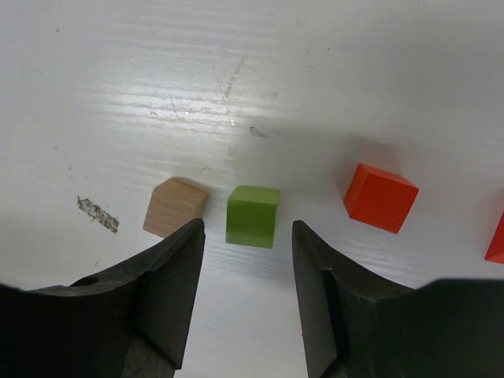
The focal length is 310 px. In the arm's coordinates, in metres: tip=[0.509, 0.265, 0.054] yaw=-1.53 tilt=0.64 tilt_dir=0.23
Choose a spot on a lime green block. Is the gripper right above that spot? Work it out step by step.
Lime green block: pixel (253, 205)
Spot straight below the gripper: (249, 222)
Gap right in the image ≈ 0.001 m
Gap up in the image ≈ 0.009 m
Image right, in the arm's axes = (cos(yaw), sin(yaw)) = (cos(-1.53), sin(-1.53)) = (0.041, -0.999)
Image up, in the arm's axes = (-sin(yaw), cos(yaw)) = (0.999, 0.041)
Move = gap right · image right + gap up · image up = 0.001 · (0.041, -0.999) + 0.009 · (0.999, 0.041) = (0.009, -0.001) m
Target = tip + move = (0.509, 0.265) + (0.009, -0.001) = (0.518, 0.264) m
Length of the move = √(0.009² + (-0.001)²) = 0.009 m
Lined up (within 0.02 m)? 0.009 < 0.02, so yes
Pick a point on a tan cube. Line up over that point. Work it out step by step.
Tan cube: pixel (177, 202)
Spot straight below the gripper: (249, 222)
Gap right in the image ≈ -0.038 m
Gap up in the image ≈ 0.008 m
Image right, in the arm's axes = (cos(yaw), sin(yaw)) = (cos(-1.53), sin(-1.53)) = (0.041, -0.999)
Image up, in the arm's axes = (-sin(yaw), cos(yaw)) = (0.999, 0.041)
Move = gap right · image right + gap up · image up = -0.038 · (0.041, -0.999) + 0.008 · (0.999, 0.041) = (0.006, 0.038) m
Target = tip + move = (0.509, 0.265) + (0.006, 0.038) = (0.515, 0.303) m
Length of the move = √(0.006² + 0.038²) = 0.038 m
Lined up before the move (within 0.02 m)? 0.038 ≥ 0.02, so no
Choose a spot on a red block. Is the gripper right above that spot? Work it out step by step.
Red block: pixel (380, 197)
Spot straight below the gripper: (249, 222)
Gap right in the image ≈ 0.062 m
Gap up in the image ≈ 0.014 m
Image right, in the arm's axes = (cos(yaw), sin(yaw)) = (cos(-1.53), sin(-1.53)) = (0.041, -0.999)
Image up, in the arm's axes = (-sin(yaw), cos(yaw)) = (0.999, 0.041)
Move = gap right · image right + gap up · image up = 0.062 · (0.041, -0.999) + 0.014 · (0.999, 0.041) = (0.017, -0.061) m
Target = tip + move = (0.509, 0.265) + (0.017, -0.061) = (0.526, 0.204) m
Length of the move = √(0.017² + (-0.061)²) = 0.063 m
Lined up (within 0.02 m)? 0.063 ≥ 0.02, so no
